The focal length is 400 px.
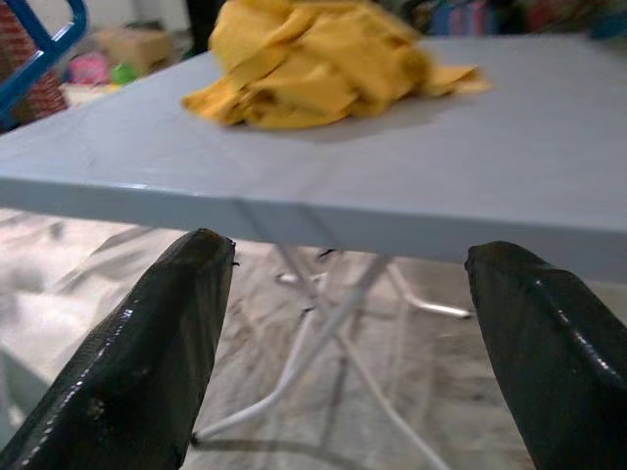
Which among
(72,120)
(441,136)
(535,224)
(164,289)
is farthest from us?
(72,120)

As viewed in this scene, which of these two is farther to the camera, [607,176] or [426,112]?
[426,112]

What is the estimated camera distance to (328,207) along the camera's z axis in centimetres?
28.0

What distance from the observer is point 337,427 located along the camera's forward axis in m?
0.87

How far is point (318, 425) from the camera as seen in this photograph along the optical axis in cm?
87.6

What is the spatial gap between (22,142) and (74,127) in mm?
57

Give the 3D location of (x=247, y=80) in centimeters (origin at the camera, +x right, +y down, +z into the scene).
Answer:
(-6.4, -14.6, 39.4)

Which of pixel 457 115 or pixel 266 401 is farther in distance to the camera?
pixel 266 401

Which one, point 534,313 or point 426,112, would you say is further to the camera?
point 426,112

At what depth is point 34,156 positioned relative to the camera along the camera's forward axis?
1.368 feet

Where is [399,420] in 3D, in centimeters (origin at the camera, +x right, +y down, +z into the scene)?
(16.6, 36.5, 76.1)

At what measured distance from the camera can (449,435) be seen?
0.84m

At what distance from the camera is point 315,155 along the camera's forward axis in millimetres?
356

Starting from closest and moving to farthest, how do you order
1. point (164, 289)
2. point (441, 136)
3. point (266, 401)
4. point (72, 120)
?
point (164, 289) < point (441, 136) < point (72, 120) < point (266, 401)

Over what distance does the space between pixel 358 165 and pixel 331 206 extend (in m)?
0.07

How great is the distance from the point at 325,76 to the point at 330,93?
0.02m

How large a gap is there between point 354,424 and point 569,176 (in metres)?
0.74

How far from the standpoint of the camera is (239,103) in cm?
41.1

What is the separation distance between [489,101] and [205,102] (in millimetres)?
335

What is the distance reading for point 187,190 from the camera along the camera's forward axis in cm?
31.6

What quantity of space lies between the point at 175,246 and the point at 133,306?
0.02 m

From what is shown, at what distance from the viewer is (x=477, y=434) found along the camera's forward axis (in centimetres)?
83.2

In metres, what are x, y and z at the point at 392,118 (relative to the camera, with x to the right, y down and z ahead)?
(0.084, -0.117, 0.423)
